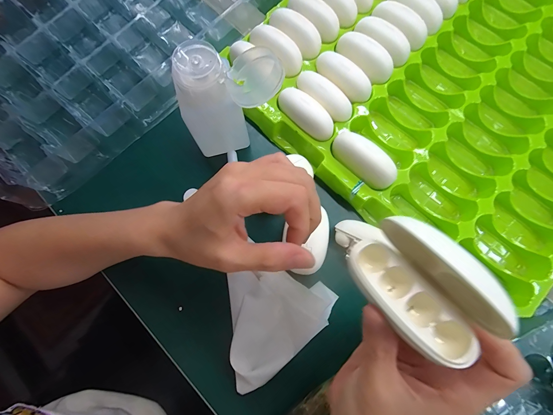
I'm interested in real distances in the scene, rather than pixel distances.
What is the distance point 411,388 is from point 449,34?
36.7 cm

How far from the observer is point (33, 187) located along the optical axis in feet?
0.801

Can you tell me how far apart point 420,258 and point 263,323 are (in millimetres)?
157

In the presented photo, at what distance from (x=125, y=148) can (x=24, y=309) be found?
1051 mm

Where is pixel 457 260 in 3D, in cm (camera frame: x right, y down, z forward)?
(8.4, 2.5, 11.8)

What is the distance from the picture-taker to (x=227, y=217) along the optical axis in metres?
0.140

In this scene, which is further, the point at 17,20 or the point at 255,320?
the point at 17,20

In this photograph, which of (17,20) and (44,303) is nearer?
(17,20)

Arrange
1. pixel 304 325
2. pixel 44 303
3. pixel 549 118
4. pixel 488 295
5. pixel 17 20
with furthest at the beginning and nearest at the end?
1. pixel 44 303
2. pixel 17 20
3. pixel 549 118
4. pixel 304 325
5. pixel 488 295

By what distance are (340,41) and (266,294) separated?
282 millimetres

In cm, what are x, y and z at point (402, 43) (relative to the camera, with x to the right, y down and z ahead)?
(13.5, -17.5, 27.0)

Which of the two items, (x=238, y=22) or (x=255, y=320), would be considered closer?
(x=255, y=320)

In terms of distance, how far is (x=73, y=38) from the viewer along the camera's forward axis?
311mm

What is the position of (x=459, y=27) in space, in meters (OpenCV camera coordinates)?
(0.221, -0.217, 0.304)

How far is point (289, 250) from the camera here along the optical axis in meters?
0.138

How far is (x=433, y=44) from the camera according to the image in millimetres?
290

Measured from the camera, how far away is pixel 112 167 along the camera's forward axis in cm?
27.9

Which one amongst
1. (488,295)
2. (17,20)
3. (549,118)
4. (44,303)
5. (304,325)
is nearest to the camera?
(488,295)

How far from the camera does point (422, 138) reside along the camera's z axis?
0.266 meters

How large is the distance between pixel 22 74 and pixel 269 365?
1.391 feet

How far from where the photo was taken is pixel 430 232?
0.403ft

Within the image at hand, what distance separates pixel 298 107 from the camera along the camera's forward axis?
0.245 meters
